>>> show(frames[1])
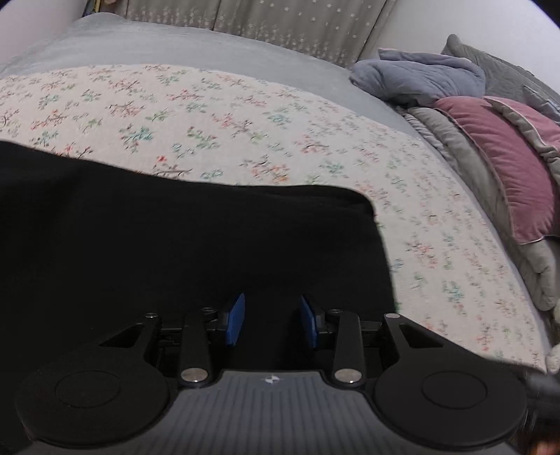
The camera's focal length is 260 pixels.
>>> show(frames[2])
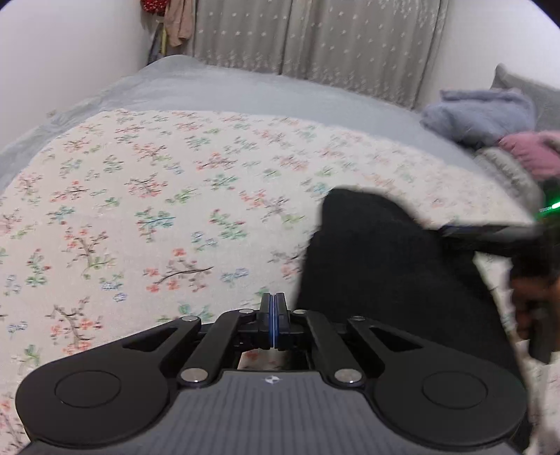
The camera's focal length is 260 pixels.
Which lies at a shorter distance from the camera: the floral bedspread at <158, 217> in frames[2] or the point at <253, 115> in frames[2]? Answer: the floral bedspread at <158, 217> in frames[2]
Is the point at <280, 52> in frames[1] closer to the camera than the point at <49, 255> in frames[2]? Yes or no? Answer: no
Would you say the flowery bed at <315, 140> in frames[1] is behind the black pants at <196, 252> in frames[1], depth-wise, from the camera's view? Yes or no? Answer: yes
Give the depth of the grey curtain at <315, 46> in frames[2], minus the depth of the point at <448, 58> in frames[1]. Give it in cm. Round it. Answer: 80 centimeters
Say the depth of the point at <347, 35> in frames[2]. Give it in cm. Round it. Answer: 153 centimeters
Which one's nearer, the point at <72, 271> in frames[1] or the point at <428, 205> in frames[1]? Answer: the point at <72, 271> in frames[1]
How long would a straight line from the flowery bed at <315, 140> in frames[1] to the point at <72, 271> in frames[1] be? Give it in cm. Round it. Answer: 32 centimeters
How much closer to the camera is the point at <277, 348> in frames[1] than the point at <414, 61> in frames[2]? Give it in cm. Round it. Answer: 146 centimeters
